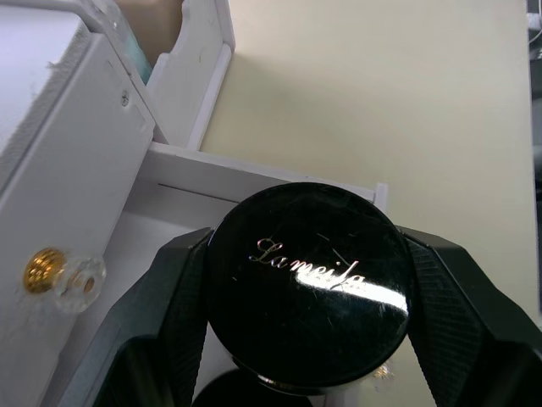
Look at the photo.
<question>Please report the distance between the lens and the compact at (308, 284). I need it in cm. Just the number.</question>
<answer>7.4</answer>
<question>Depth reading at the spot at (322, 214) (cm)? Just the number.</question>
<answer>8.3</answer>
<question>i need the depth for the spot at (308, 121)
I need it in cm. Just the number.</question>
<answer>22.1</answer>
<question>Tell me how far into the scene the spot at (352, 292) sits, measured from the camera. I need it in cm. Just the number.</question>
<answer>7.3</answer>
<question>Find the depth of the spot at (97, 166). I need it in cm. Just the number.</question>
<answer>11.5</answer>
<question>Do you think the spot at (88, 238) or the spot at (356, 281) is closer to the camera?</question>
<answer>spot at (356, 281)</answer>
